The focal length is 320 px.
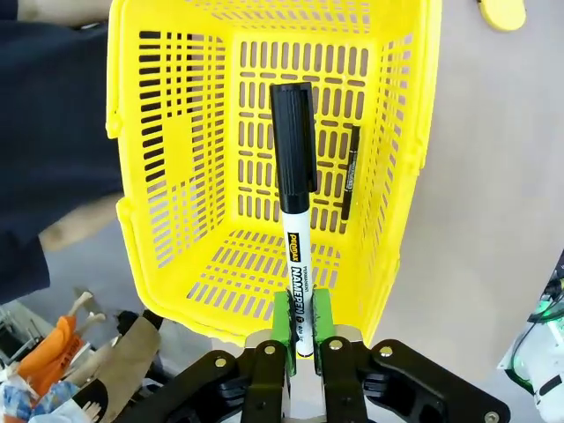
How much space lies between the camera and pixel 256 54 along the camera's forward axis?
373 millimetres

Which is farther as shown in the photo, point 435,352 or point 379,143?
point 435,352

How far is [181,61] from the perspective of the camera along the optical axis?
0.985 ft

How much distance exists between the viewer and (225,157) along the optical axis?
432mm

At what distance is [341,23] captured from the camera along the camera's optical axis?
0.285 m

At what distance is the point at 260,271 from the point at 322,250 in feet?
0.309

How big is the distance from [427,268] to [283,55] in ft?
1.191

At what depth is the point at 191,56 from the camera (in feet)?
1.062

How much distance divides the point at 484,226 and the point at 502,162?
0.096m

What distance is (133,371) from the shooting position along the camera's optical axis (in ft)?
4.943

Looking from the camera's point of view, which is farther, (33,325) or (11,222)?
(33,325)

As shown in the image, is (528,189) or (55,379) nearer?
(528,189)

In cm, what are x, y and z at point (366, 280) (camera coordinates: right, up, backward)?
(7.9, -5.5, -30.4)

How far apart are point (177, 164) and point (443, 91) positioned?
33.2 cm

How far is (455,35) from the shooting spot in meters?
0.301

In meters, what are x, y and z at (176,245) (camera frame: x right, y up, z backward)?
(-0.136, -0.025, -0.377)

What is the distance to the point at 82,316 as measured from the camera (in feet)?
7.776
